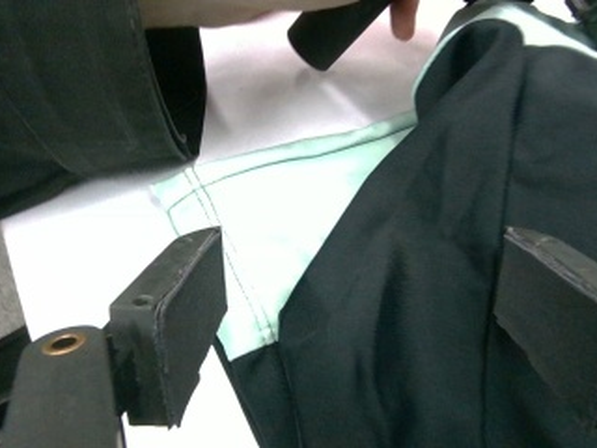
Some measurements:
Report the depth value at the spot at pixel 99,206. Say it as you would aloud.
Six inches

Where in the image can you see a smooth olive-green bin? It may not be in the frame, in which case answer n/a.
n/a

